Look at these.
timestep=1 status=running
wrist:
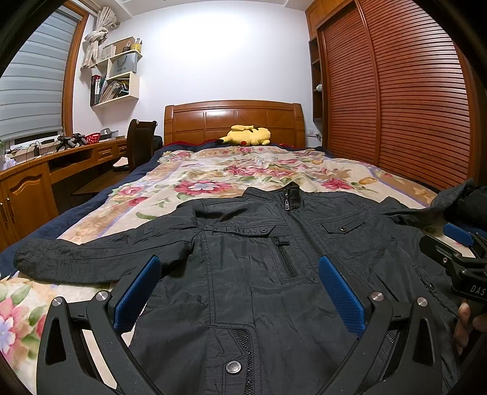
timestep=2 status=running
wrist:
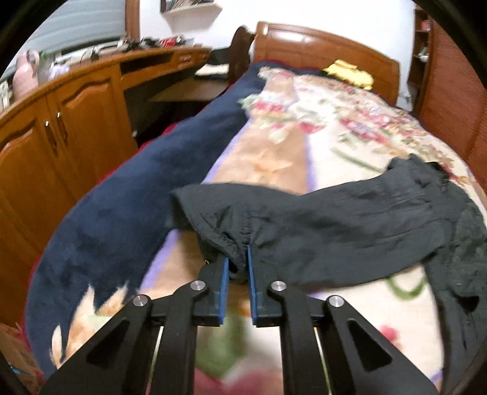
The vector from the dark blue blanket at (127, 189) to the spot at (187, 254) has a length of 0.13 meters.
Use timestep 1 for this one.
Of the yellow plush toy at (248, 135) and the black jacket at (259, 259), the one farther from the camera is the yellow plush toy.
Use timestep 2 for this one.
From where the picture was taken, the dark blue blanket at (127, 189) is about 0.22 meters away.
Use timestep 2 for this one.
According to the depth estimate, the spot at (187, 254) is 0.17 meters from the camera.
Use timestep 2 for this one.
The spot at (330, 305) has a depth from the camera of 0.06 meters.
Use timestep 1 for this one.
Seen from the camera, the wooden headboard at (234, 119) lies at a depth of 1.69 meters.
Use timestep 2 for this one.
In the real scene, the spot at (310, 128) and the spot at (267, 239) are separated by 0.36 meters, point to point.
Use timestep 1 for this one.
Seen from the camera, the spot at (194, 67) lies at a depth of 1.55 meters.
